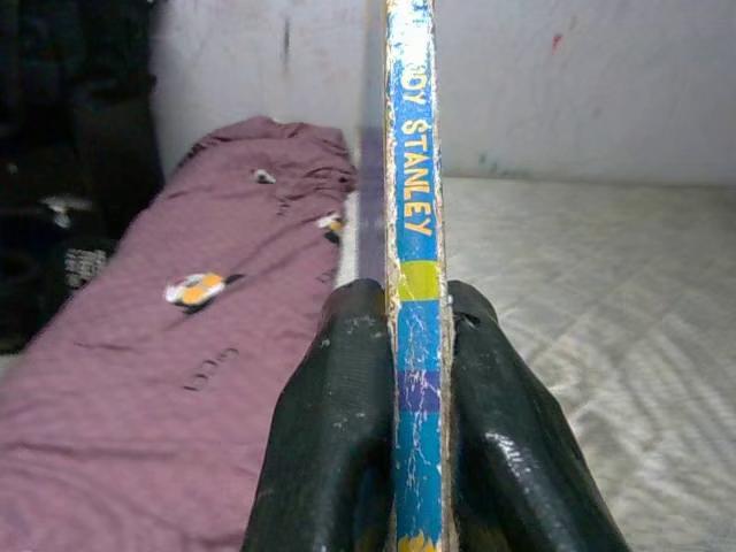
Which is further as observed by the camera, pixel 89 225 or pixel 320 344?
pixel 89 225

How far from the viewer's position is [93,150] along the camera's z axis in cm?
104.1

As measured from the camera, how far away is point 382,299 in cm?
7.9

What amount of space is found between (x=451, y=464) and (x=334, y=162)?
3.958 feet

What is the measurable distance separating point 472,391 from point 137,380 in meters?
0.64

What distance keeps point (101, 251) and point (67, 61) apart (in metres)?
0.41

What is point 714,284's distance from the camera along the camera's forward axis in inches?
35.70

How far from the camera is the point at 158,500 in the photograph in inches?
18.05

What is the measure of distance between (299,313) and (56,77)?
691 mm

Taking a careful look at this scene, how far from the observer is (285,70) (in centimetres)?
125.9

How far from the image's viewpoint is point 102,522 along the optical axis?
0.44 metres

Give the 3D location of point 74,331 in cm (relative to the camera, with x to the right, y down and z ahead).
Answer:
(-44.9, 8.6, 70.0)

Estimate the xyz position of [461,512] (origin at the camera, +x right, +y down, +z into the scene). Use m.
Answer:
(0.012, 0.031, 0.061)

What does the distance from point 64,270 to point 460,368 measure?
1.27m

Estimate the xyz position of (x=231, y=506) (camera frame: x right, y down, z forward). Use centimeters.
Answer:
(-13.5, 22.3, 44.8)

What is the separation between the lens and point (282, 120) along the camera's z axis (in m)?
1.32

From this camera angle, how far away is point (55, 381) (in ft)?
1.98

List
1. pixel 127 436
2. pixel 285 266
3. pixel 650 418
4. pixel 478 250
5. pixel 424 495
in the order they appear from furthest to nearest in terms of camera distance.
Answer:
pixel 478 250
pixel 285 266
pixel 650 418
pixel 127 436
pixel 424 495

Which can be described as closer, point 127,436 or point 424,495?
point 424,495

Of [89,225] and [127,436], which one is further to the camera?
[89,225]

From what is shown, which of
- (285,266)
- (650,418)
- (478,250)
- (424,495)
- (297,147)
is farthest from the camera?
(297,147)

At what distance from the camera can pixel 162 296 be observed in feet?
2.55

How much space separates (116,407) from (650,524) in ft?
2.00
